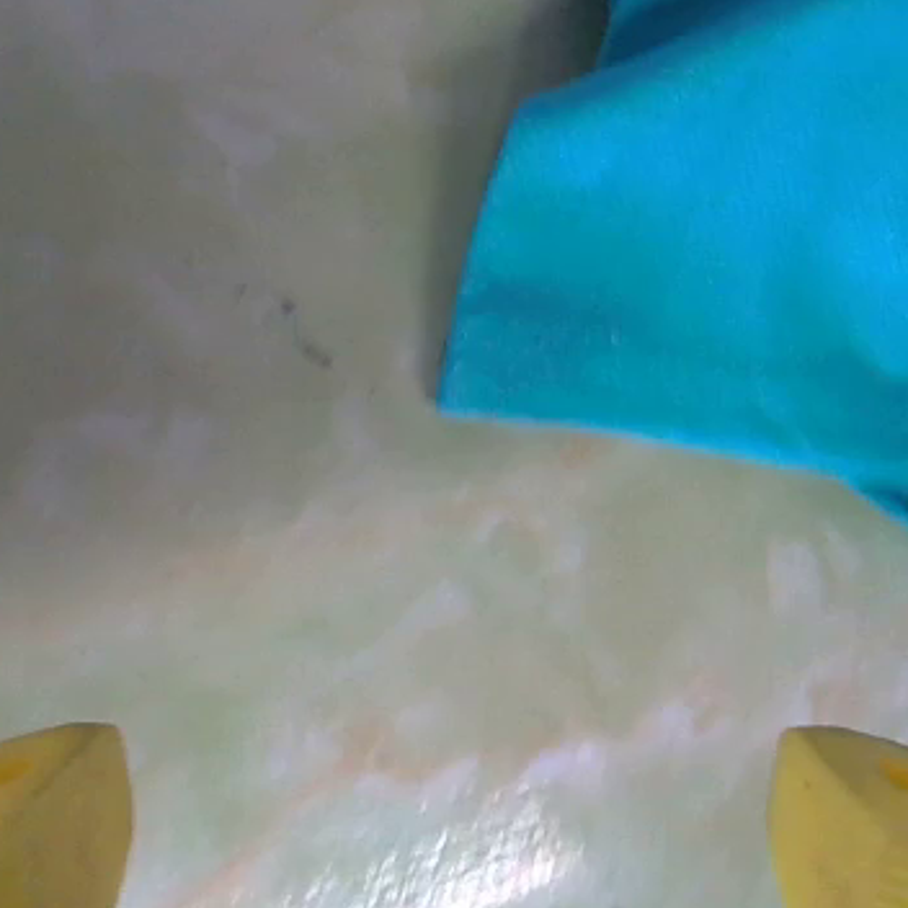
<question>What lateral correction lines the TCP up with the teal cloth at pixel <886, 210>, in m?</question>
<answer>Right: 0.073 meters</answer>
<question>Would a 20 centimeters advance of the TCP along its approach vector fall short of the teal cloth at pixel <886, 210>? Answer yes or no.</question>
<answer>No</answer>
